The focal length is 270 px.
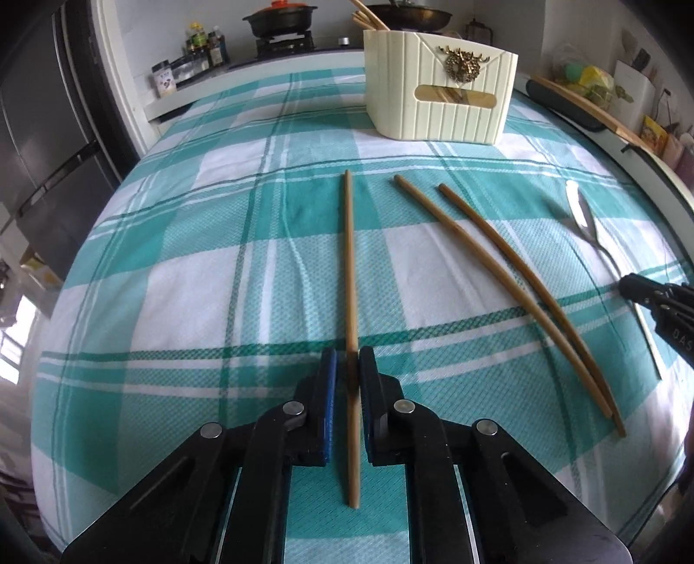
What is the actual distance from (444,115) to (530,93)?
51.8 cm

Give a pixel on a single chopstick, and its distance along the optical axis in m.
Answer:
[350, 269], 0.158 m

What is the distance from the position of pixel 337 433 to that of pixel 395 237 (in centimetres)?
12.3

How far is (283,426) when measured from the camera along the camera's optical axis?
6.6 centimetres

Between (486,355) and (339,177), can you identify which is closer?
(486,355)

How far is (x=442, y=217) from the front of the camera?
17.6 centimetres

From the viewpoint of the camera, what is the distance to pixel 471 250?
0.159 m

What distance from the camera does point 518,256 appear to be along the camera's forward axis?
15.2 cm

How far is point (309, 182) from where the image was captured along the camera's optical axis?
0.705ft

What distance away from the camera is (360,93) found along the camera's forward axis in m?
0.375

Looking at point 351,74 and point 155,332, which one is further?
point 351,74

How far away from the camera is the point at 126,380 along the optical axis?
0.399ft

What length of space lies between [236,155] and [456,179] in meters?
0.236

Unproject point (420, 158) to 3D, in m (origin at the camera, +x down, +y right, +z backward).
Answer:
(-0.124, 0.073, -0.231)

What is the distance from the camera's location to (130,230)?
208mm

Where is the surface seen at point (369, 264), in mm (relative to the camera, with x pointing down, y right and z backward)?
(-14, 15, -161)

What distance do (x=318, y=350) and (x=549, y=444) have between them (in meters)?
0.135

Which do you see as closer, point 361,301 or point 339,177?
point 361,301
